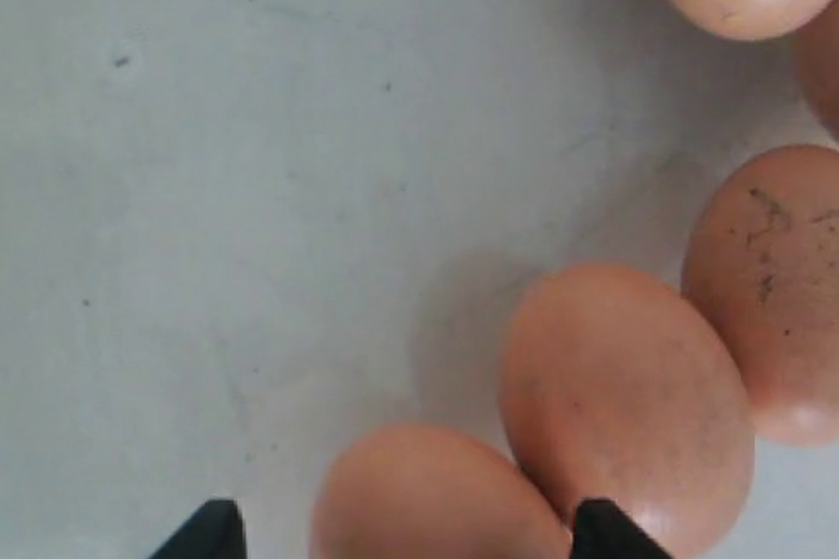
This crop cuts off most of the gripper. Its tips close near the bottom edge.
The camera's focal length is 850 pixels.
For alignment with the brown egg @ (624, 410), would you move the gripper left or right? That's right.
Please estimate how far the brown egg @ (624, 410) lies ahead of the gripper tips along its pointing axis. Approx. 0.9 in.
